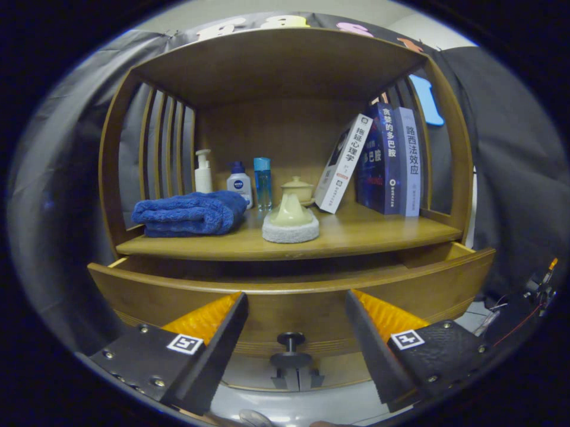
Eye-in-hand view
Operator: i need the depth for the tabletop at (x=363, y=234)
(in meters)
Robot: Approximately 0.244 m
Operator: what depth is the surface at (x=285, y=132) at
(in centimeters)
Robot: Approximately 51.6 cm
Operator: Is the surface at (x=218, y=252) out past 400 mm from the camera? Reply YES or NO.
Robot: NO
